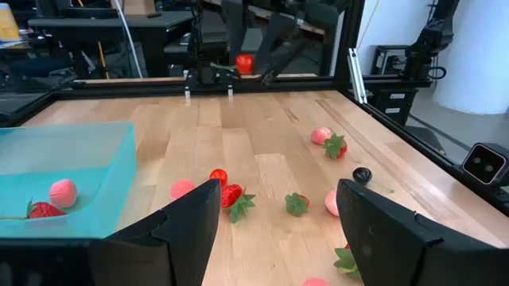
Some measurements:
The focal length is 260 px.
Input: Would cropping away the left half of the photo leave the red strawberry at [41, 210] in it?
Options: no | yes
Output: no
Input: If one person said the red strawberry at [41, 210] is left of the red fruit at [232, 191] and another said the red fruit at [232, 191] is left of the red strawberry at [41, 210], which claim would be right, the second claim or the first claim?
Options: the first claim | the second claim
Output: the first claim
